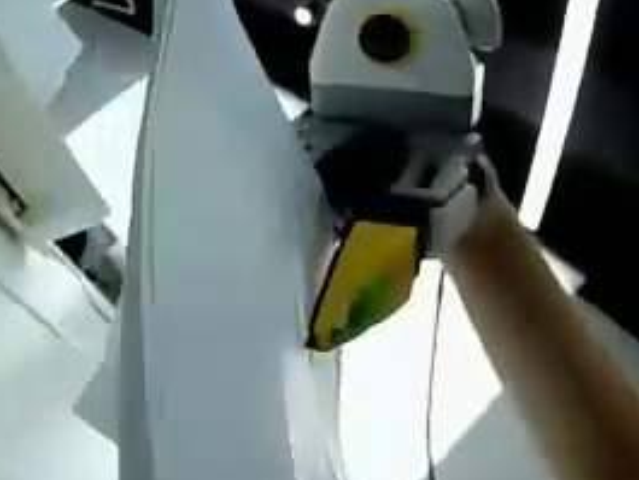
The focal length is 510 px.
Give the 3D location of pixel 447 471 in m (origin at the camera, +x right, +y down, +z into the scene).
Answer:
(0.620, 1.108, 2.223)

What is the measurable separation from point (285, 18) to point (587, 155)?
2468mm

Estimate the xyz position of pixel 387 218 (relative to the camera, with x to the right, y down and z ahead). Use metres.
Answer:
(0.023, -0.008, 0.174)

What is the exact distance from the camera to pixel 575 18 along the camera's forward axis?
64.52 inches

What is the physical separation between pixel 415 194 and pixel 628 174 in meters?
2.81

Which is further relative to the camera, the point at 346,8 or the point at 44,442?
the point at 44,442

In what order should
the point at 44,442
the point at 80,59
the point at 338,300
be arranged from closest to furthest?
the point at 338,300 → the point at 44,442 → the point at 80,59

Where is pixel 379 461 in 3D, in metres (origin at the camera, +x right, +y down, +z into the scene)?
(0.295, 1.083, 2.319)

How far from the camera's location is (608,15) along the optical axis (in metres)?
1.97

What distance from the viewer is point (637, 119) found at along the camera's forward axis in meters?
2.18

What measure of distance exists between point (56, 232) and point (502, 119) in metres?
2.79

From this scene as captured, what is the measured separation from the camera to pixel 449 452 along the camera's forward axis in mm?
2282

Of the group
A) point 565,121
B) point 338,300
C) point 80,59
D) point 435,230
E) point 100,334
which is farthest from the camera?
point 80,59

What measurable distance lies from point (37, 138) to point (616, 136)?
2644 millimetres

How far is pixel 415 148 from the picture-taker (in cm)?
21.1

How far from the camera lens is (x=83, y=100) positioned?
4.53m

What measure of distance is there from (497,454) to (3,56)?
2.49 meters

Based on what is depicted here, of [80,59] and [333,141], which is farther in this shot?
[80,59]

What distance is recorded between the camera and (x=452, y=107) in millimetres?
211

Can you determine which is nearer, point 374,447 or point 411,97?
point 411,97

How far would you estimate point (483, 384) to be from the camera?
8.114 feet

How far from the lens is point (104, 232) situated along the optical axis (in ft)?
8.61
